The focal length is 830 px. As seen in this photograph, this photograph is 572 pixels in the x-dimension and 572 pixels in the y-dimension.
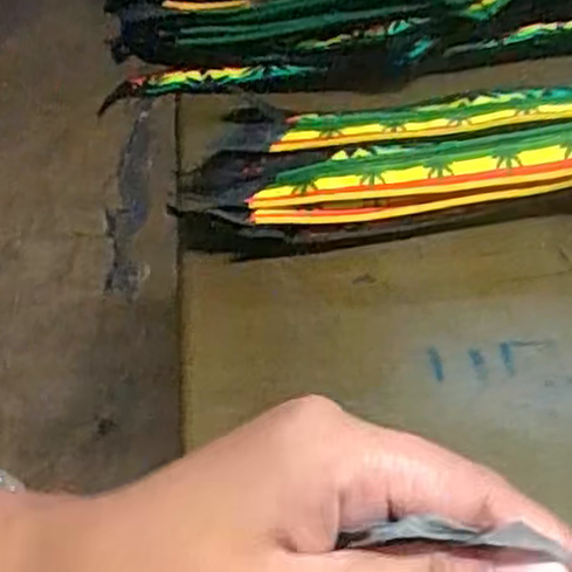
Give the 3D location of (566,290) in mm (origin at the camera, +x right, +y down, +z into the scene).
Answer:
(125, 2, 374)

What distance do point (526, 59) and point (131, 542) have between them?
42.4 cm

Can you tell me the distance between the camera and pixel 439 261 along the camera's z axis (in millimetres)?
388

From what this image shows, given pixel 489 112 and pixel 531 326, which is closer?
pixel 531 326

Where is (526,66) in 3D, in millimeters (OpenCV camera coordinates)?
(148, -135, 515)

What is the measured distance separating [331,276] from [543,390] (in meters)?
0.116

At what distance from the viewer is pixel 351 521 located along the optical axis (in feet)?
0.585

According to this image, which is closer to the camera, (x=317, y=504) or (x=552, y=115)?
(x=317, y=504)

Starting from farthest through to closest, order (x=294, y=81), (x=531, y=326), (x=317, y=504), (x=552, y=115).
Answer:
(x=294, y=81)
(x=552, y=115)
(x=531, y=326)
(x=317, y=504)

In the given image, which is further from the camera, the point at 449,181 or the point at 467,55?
the point at 467,55

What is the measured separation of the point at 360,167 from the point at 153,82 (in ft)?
0.627

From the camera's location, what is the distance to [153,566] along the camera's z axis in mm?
176

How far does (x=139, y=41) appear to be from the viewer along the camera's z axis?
0.533 meters

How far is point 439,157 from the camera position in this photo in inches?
15.62

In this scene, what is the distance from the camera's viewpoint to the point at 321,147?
420 millimetres

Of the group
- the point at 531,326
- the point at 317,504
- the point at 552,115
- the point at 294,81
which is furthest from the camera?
the point at 294,81

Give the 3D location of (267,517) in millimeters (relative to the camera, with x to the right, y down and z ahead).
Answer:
(-4, 49, 178)

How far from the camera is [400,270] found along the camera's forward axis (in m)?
0.388

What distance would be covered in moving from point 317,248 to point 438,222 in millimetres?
58

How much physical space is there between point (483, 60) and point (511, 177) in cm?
14.7

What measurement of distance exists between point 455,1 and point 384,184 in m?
0.151

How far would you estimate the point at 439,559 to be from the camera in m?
0.178

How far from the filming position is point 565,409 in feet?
1.067
